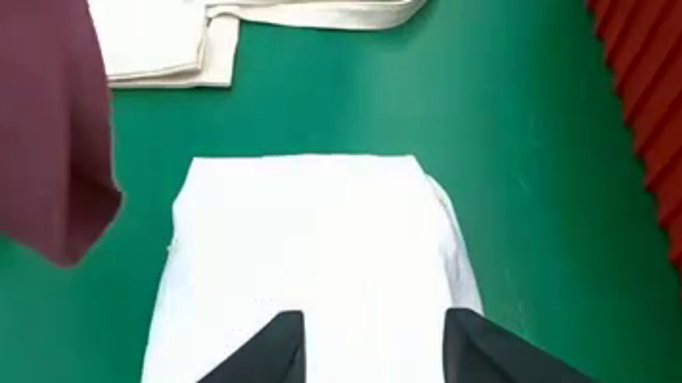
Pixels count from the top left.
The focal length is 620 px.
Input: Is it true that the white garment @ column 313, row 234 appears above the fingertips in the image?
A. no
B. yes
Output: B
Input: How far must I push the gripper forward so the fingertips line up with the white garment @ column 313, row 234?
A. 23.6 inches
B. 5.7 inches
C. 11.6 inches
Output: C
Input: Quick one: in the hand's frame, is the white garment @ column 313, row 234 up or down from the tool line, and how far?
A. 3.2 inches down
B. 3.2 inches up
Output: A
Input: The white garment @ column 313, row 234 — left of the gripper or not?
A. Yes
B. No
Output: A
